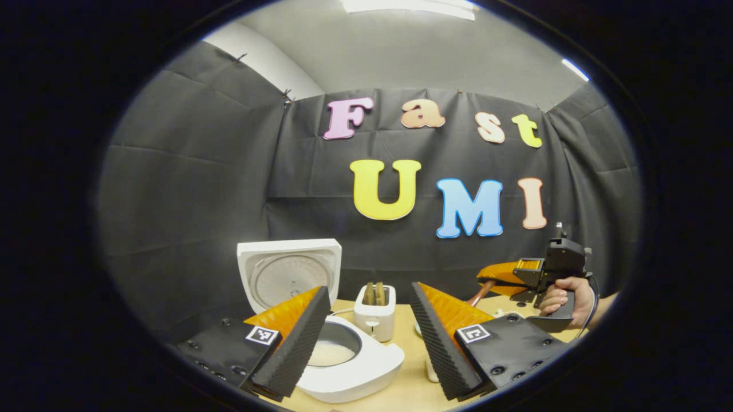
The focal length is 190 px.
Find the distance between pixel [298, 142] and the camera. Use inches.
40.5 in.

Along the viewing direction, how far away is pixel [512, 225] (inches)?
29.0 in.

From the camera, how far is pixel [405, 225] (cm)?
88.4 cm.

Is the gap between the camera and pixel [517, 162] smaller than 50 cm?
No.

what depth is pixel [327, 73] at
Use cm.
181.5 cm.

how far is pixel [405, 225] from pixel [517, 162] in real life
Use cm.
78.7 cm.

